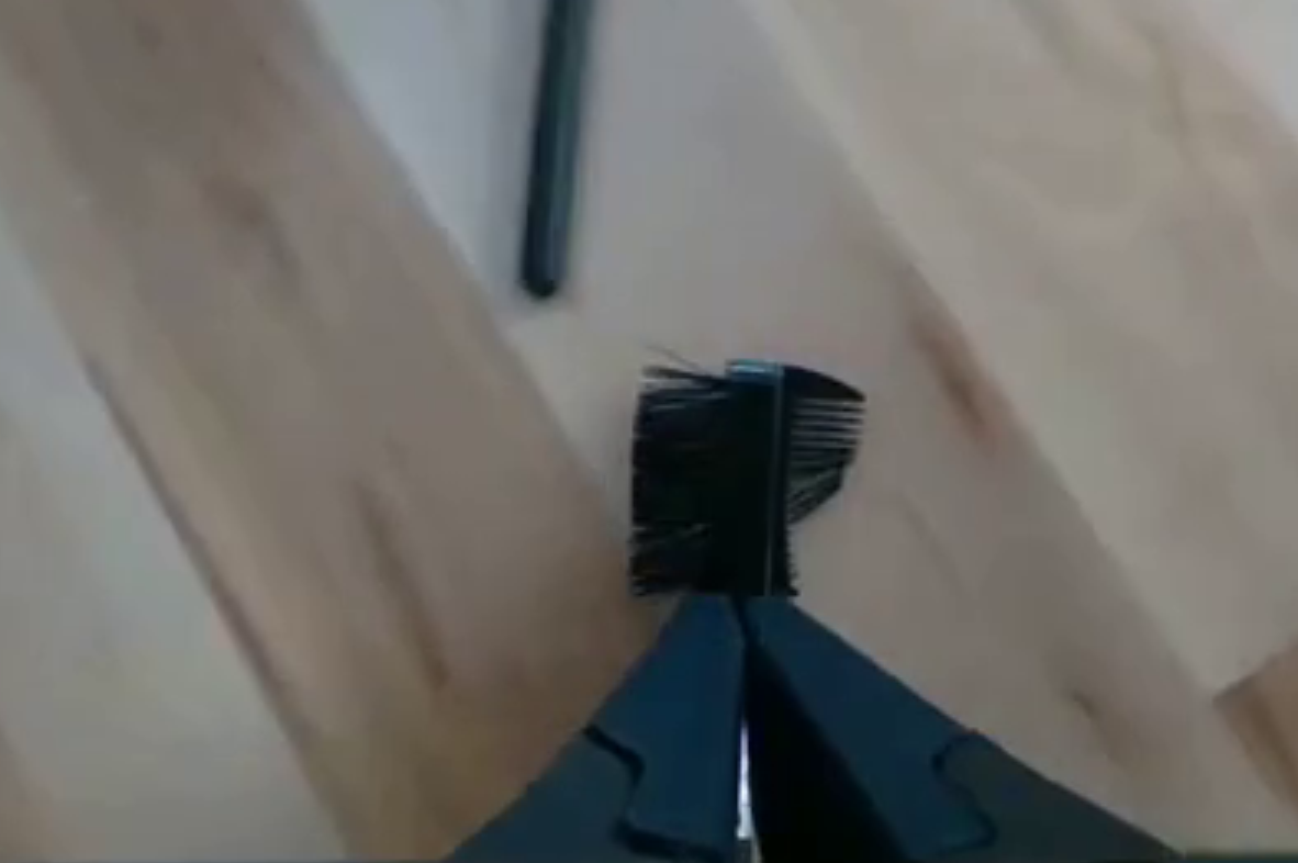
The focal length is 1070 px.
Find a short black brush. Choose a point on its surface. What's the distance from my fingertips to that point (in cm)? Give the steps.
Where the fingertips would meet: pixel (752, 634), depth ≈ 10.9 cm
Short black brush: pixel (746, 433), depth ≈ 11.3 cm
Forward = object depth - fingertip depth = 11.3 - 10.9 = 0.4 cm
Right of the fingertips ≈ 0.0 cm
Down from the fingertips ≈ -2.1 cm
Total distance = √(forward² + right² + down²) = √(0.4² + 0.0² + (-2.1)²) = 2.1 cm
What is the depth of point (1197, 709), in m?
0.109
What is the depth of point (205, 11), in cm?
12.5
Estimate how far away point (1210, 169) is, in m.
0.115
